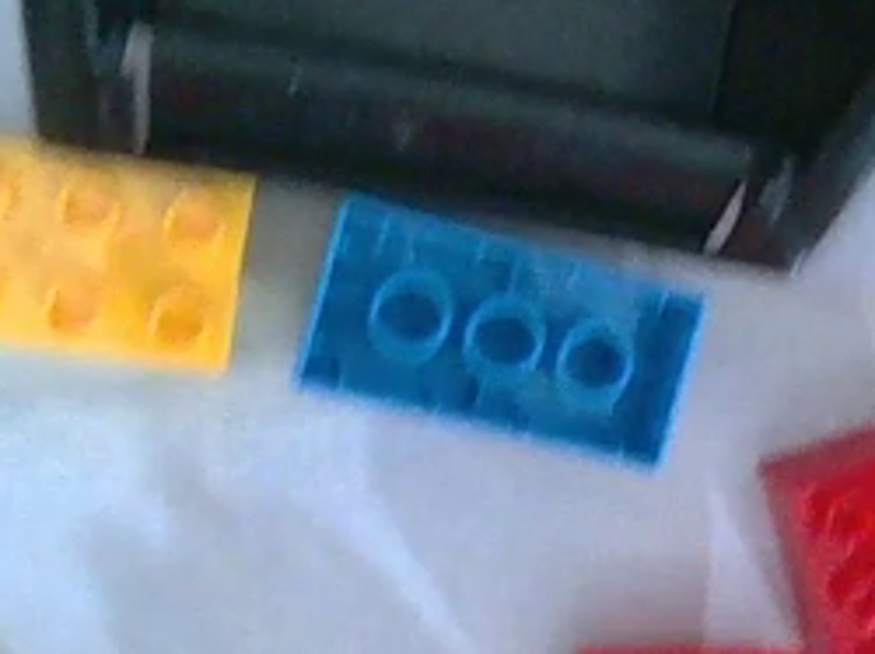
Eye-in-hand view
<question>Which way would a fan aimed from the yellow lego at column 82, row 250 at the blue lego at column 498, row 330 push the air, right or left as seen by the camera?</question>
<answer>Right</answer>
<question>If the blue lego at column 498, row 330 were shoved sideways into the yellow lego at column 82, row 250, which side of the blue lego at column 498, row 330 would take the hit, left or right, as the camera sees it?</question>
<answer>Left</answer>
